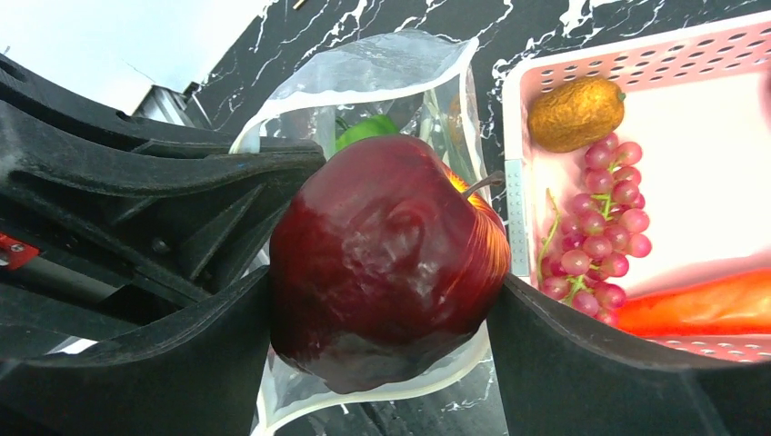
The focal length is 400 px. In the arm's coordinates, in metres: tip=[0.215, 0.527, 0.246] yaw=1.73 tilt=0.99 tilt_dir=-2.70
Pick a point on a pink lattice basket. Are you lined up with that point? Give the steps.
Pink lattice basket: at (692, 73)
Spot straight below the gripper: (381, 272)
Gap right in the image ≈ 0.156 m
Gap up in the image ≈ 0.129 m
Image right, in the arm's axes = (cos(yaw), sin(yaw)) = (cos(1.73), sin(1.73)) = (-0.159, 0.987)
Image up, in the arm's axes = (-sin(yaw), cos(yaw)) = (-0.987, -0.159)
Move = gap right × image right + gap up × image up = 0.156 × (-0.159, 0.987) + 0.129 × (-0.987, -0.159) = (-0.152, 0.133) m
Target = tip + move = (0.215, 0.527) + (-0.152, 0.133) = (0.063, 0.660) m
Distance to move = √((-0.152)² + 0.133²) = 0.202 m
Lined up (within 0.02 m)? 0.202 ≥ 0.02, so no
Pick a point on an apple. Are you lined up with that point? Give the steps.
Apple: at (392, 253)
Spot straight below the gripper: (381, 272)
Gap right in the image ≈ 0.021 m
Gap up in the image ≈ 0.008 m
Image right, in the arm's axes = (cos(yaw), sin(yaw)) = (cos(1.73), sin(1.73)) = (-0.159, 0.987)
Image up, in the arm's axes = (-sin(yaw), cos(yaw)) = (-0.987, -0.159)
Move = gap right × image right + gap up × image up = 0.021 × (-0.159, 0.987) + 0.008 × (-0.987, -0.159) = (-0.011, 0.019) m
Target = tip + move = (0.215, 0.527) + (-0.011, 0.019) = (0.204, 0.546) m
Distance to move = √((-0.011)² + 0.019²) = 0.022 m
Lined up (within 0.02 m)? 0.022 ≥ 0.02, so no
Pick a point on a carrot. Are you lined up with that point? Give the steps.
Carrot: at (721, 306)
Spot straight below the gripper: (381, 272)
Gap right in the image ≈ 0.162 m
Gap up in the image ≈ -0.032 m
Image right, in the arm's axes = (cos(yaw), sin(yaw)) = (cos(1.73), sin(1.73)) = (-0.159, 0.987)
Image up, in the arm's axes = (-sin(yaw), cos(yaw)) = (-0.987, -0.159)
Move = gap right × image right + gap up × image up = 0.162 × (-0.159, 0.987) + (-0.032) × (-0.987, -0.159) = (0.006, 0.165) m
Target = tip + move = (0.215, 0.527) + (0.006, 0.165) = (0.221, 0.692) m
Distance to move = √(0.006² + 0.165²) = 0.165 m
Lined up (within 0.02 m)? 0.165 ≥ 0.02, so no
